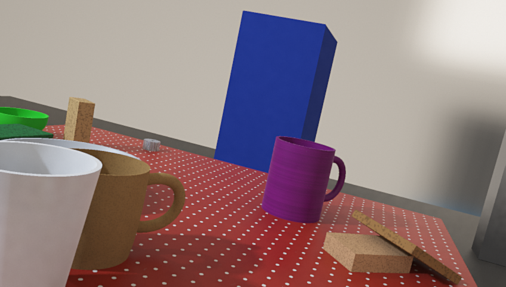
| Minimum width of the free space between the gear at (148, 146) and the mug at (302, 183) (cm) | 27.1 |
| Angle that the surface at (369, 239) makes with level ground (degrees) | 0 |
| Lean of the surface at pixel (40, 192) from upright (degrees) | 7 |
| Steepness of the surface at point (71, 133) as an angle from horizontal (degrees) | 89 |
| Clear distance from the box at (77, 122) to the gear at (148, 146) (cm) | 10.6 |
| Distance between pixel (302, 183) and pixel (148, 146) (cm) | 34.7 |
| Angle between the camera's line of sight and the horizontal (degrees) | 8 |
